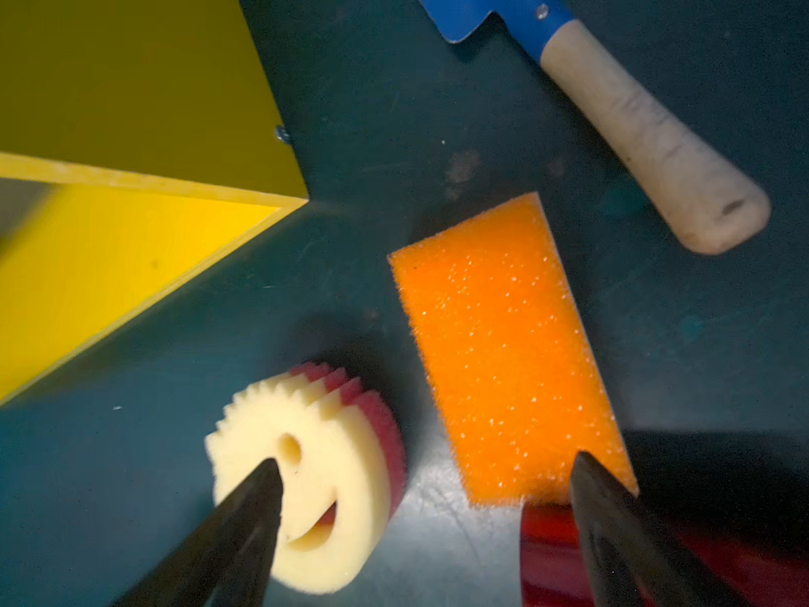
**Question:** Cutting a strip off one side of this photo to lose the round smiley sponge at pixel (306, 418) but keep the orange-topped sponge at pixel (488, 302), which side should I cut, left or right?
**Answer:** left

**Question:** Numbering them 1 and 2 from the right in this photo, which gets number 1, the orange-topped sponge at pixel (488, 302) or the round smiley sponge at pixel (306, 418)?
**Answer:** the orange-topped sponge

